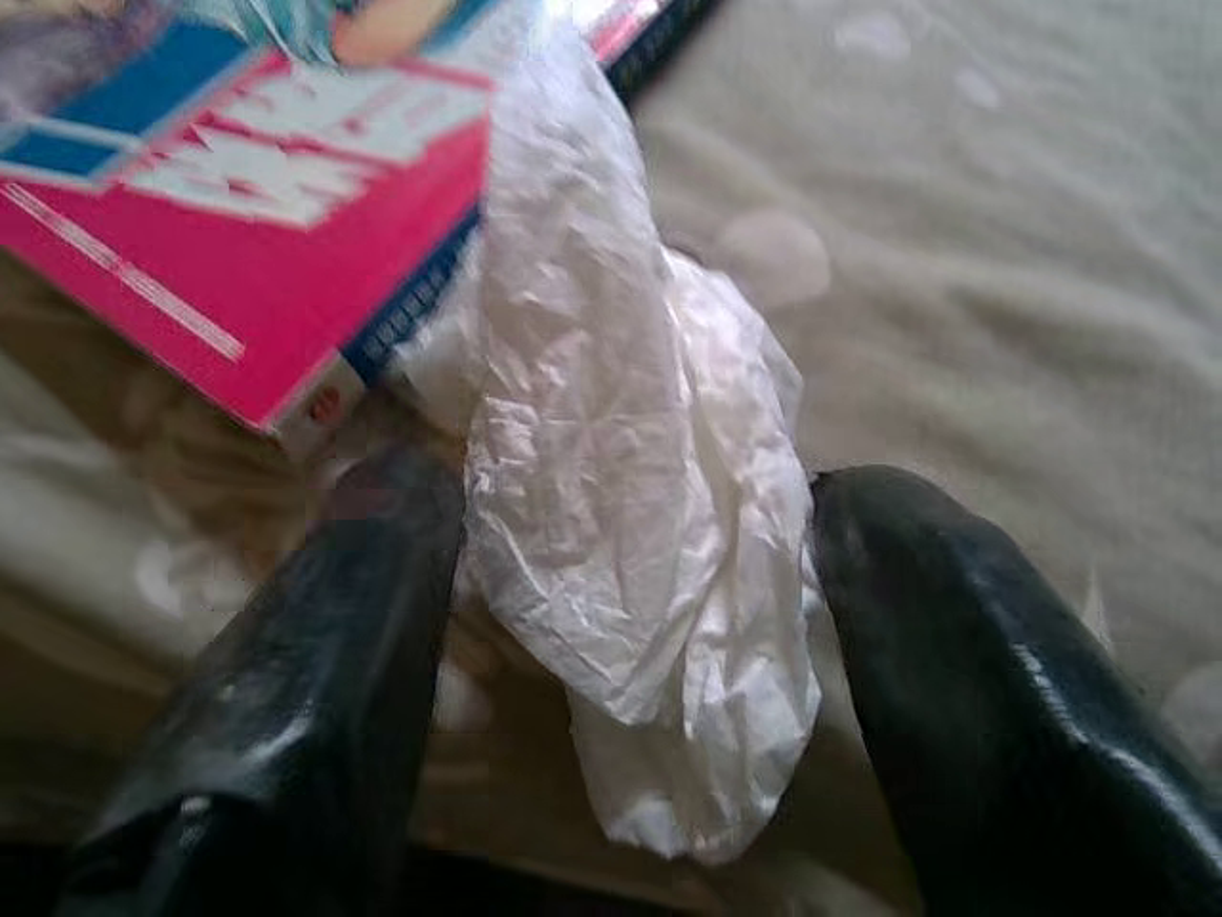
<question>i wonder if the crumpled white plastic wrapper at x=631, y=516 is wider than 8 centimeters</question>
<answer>nope</answer>
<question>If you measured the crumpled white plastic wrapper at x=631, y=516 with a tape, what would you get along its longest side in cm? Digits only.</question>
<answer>10.0</answer>
